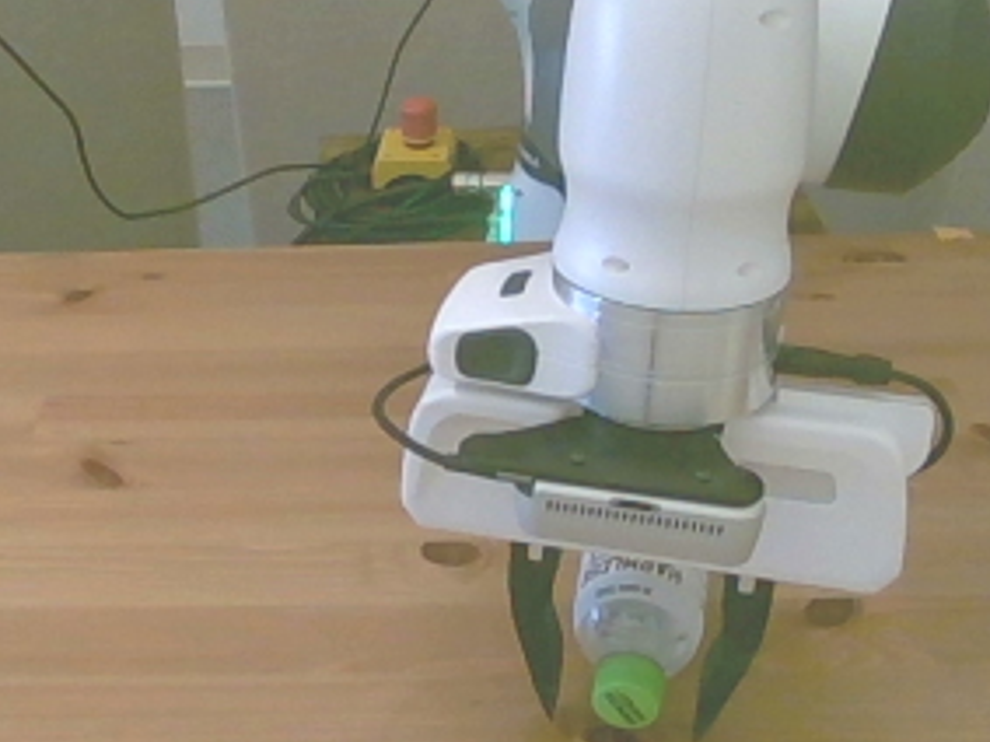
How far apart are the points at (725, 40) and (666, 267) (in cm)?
8.0
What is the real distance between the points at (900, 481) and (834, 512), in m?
0.027
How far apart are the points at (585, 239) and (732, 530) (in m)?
0.136
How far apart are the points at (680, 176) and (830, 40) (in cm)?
11.2
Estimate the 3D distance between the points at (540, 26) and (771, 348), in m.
0.149
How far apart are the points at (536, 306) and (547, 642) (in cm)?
16.4
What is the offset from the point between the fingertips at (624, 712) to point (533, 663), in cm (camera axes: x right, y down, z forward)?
-4.2, -2.5, -1.3
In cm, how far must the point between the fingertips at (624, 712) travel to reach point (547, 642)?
5.5
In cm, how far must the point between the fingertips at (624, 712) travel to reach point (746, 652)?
7.2
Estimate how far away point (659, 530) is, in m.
0.545
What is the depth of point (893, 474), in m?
0.507
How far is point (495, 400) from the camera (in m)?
0.528
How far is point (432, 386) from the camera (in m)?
0.537
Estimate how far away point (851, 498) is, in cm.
51.6
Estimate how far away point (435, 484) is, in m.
0.563
